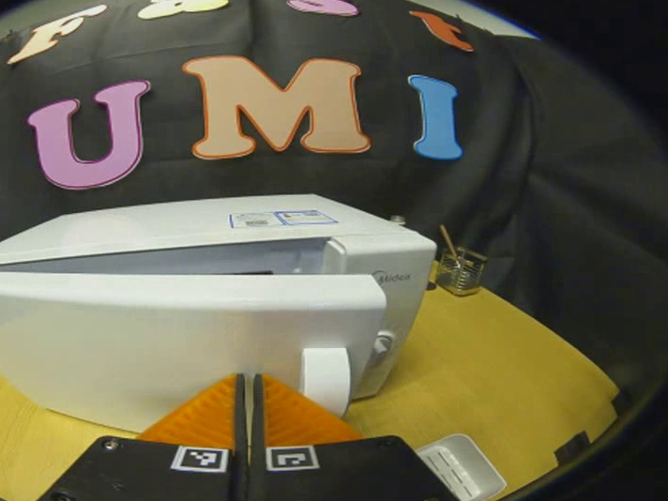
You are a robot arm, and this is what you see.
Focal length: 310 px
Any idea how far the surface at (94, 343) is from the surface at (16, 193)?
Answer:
roughly 59.8 centimeters
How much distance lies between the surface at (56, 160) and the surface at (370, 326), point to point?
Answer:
roughly 64.8 centimeters
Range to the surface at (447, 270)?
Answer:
roughly 64.3 centimeters
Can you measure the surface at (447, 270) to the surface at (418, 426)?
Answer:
roughly 42.3 centimeters
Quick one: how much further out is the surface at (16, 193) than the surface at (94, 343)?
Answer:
roughly 22.8 centimeters
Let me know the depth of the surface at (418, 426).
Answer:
roughly 28.7 centimeters
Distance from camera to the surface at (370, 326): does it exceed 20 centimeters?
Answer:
no
